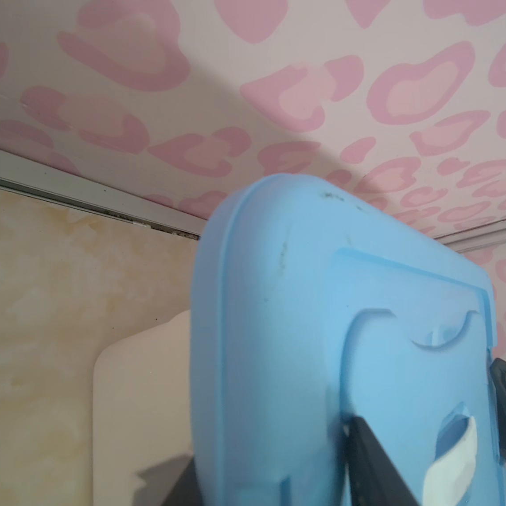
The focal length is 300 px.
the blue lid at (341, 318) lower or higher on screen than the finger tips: higher
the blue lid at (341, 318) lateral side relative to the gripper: right
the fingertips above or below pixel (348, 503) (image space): above
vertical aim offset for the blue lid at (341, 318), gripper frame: 0.03 metres up
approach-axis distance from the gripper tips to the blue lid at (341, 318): 0.02 metres
